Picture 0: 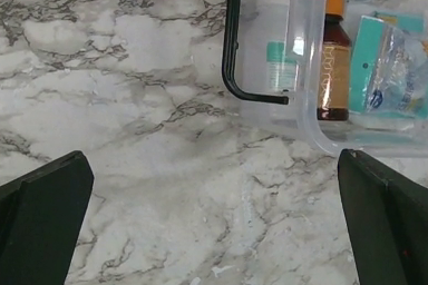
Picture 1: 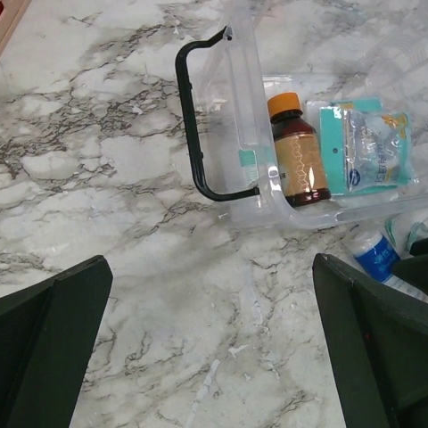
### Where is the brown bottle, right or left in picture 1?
Right

